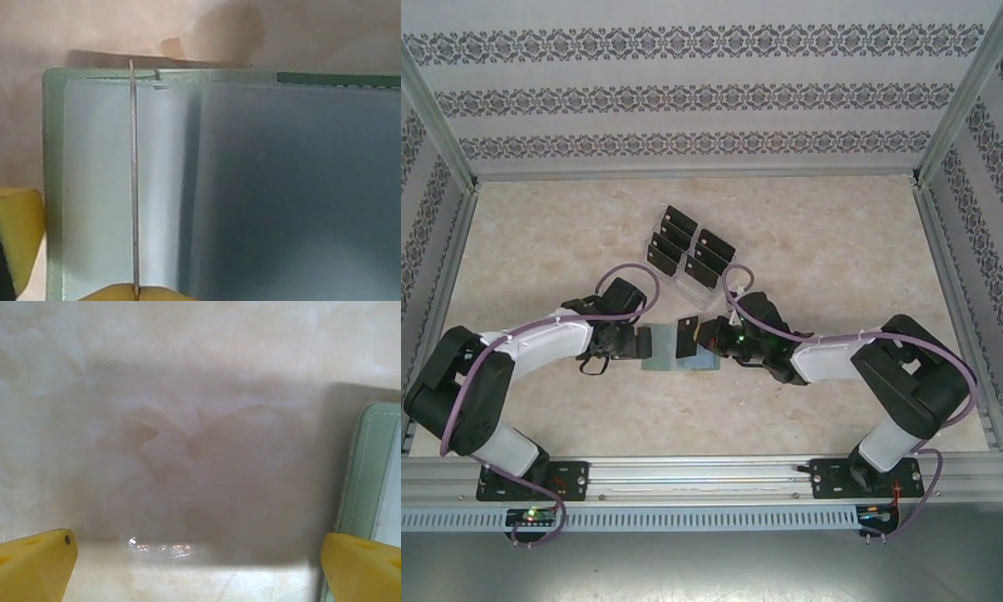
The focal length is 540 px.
**Need depth of the open card holder located at (314,214) from the camera. In millimetres, please.**
about 116mm

**Need depth of the spot at pixel (397,27) from the camera. In millimetres, please.**
about 112mm

**Need depth of the spot at pixel (213,290) from the camera. In millimetres, please.**
about 140mm

**Need depth of the spot at pixel (345,77) from the camera. In millimetres, please.**
about 121mm

